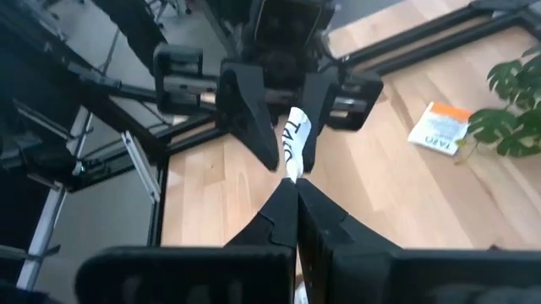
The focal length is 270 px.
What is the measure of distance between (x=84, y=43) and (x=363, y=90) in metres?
4.580

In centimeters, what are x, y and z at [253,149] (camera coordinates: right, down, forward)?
(-1.0, -0.1, 18.4)

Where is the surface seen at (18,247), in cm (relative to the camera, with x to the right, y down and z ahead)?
(-172.4, 66.2, 186.6)

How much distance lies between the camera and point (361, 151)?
450 mm

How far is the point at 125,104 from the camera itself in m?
0.529

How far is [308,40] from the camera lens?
22.1 cm

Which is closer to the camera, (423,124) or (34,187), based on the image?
(423,124)

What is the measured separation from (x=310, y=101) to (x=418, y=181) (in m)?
0.278

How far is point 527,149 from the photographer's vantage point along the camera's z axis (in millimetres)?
338

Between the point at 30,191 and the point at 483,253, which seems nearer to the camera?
the point at 483,253

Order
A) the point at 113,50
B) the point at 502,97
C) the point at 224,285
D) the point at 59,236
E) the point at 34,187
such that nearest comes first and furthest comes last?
the point at 224,285, the point at 502,97, the point at 59,236, the point at 34,187, the point at 113,50

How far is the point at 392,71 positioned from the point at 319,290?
52.9cm

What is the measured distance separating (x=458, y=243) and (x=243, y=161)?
36.1cm

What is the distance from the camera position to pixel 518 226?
0.320 meters

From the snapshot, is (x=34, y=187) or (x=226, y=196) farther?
(x=34, y=187)

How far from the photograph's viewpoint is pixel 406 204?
38.0cm

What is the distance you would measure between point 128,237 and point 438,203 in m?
0.546

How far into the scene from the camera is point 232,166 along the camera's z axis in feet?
1.767

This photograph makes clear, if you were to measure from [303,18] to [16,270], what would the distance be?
252.4 cm

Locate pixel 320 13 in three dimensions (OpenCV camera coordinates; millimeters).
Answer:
(39, -103, 203)

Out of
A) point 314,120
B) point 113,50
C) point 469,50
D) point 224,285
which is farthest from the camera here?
point 113,50

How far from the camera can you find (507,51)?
444mm

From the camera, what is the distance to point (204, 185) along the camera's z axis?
21.30 inches
